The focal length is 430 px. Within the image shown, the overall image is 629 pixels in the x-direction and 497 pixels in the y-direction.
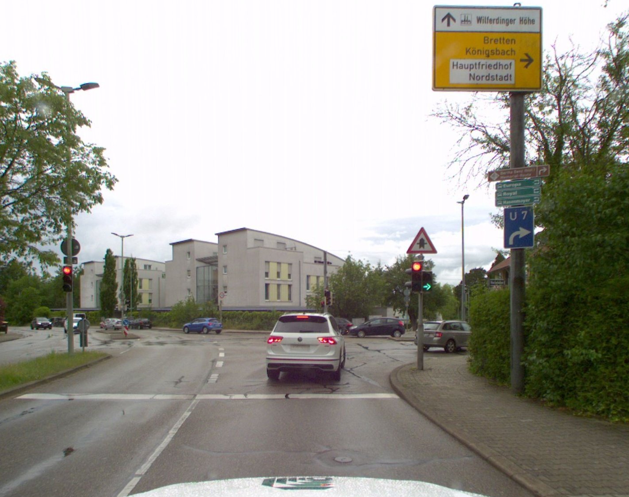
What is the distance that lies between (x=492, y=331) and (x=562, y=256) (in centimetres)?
262

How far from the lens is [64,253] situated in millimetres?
13656

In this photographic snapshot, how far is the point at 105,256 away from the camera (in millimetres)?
73879

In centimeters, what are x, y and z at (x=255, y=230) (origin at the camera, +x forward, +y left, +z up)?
(5673, 784, 205)

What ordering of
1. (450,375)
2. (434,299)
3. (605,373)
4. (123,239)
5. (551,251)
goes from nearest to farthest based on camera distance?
(605,373) < (551,251) < (450,375) < (123,239) < (434,299)

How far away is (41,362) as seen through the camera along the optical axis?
1116 centimetres

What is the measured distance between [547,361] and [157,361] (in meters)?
11.2

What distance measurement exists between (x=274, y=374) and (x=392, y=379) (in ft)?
8.99

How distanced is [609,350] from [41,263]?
1180 cm

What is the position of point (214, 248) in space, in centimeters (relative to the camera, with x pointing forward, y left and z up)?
(6656, 1562, -29)

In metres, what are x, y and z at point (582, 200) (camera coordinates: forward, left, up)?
(6.47, -3.76, 0.62)

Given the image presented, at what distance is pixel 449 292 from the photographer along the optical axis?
61.6m

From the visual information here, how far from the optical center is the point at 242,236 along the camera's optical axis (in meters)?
56.4

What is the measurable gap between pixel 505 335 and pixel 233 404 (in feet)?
18.5

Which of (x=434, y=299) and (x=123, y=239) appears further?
(x=434, y=299)

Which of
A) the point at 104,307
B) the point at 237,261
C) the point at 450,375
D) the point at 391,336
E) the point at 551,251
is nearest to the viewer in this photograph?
the point at 551,251

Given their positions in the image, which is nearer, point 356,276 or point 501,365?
point 501,365

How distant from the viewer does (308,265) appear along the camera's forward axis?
60070 millimetres

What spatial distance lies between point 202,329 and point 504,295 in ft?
112

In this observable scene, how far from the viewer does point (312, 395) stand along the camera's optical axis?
324 inches

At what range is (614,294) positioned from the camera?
5940 millimetres

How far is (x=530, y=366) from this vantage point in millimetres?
7151
